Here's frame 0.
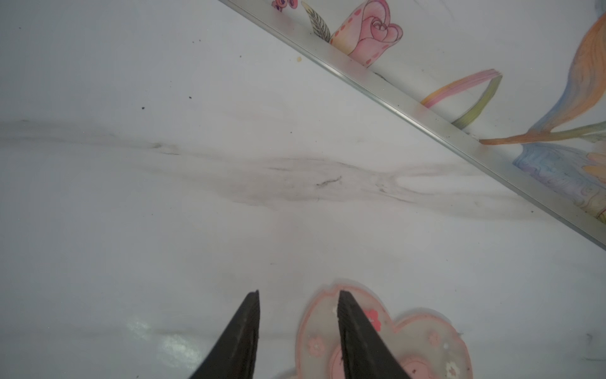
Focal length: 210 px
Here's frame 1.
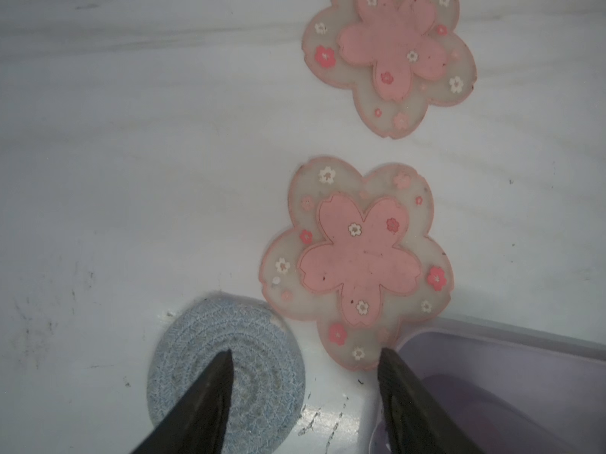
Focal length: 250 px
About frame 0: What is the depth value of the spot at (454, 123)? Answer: 21.3 cm
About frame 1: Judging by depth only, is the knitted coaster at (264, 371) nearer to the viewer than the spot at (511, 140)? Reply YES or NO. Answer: YES
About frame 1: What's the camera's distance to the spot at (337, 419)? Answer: 19.1 cm
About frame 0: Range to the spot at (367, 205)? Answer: 15.6 cm
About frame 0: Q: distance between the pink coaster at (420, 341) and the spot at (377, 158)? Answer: 12.0 cm
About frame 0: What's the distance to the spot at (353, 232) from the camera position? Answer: 14.8 cm
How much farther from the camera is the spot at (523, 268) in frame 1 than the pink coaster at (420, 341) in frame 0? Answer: 7.8 cm
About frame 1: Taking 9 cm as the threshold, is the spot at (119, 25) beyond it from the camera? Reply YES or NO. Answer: YES
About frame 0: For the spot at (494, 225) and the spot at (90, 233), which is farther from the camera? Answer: the spot at (494, 225)
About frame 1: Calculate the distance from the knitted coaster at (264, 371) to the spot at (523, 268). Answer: 22.8 cm
